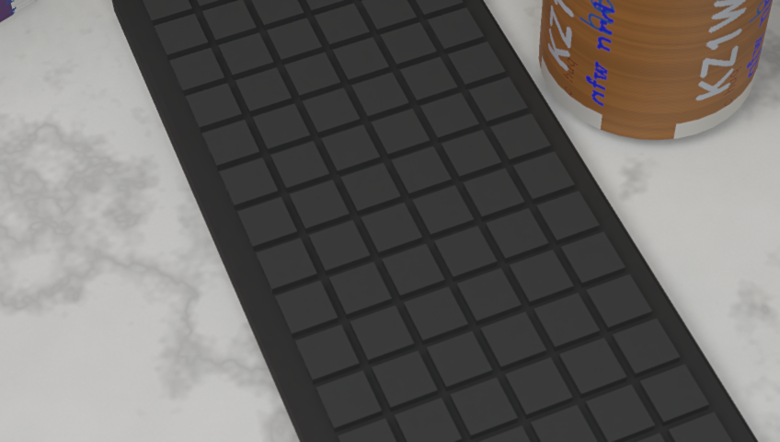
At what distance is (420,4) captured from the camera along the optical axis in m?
0.62

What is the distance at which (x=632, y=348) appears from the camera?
53.1 centimetres

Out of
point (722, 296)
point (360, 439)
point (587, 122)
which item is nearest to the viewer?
point (360, 439)

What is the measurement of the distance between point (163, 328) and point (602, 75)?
6.88 inches

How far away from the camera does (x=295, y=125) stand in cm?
59.0

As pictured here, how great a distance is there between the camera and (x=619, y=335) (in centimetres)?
53.4

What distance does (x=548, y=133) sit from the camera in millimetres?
589

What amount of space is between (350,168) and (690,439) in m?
0.15

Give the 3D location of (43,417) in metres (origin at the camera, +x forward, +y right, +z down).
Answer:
(0.540, -0.113, 0.064)

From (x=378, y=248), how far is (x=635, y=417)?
104mm

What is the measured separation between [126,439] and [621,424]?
15.8 centimetres

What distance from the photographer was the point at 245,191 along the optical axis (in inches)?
22.56

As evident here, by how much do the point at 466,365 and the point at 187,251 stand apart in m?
0.11

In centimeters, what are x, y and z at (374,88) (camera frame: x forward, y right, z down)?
(60.0, -0.5, -4.8)

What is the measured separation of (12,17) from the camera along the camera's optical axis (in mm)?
649

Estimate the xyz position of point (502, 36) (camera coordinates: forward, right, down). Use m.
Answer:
(0.618, 0.042, -0.069)

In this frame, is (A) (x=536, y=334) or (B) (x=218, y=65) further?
(B) (x=218, y=65)

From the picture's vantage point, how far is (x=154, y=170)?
60.1 cm

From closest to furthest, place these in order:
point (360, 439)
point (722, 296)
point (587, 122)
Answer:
point (360, 439), point (722, 296), point (587, 122)

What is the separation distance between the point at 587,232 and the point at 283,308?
0.11 metres

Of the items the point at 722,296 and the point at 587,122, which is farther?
the point at 587,122

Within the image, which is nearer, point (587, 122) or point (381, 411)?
point (381, 411)

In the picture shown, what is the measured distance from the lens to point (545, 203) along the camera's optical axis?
0.57 metres
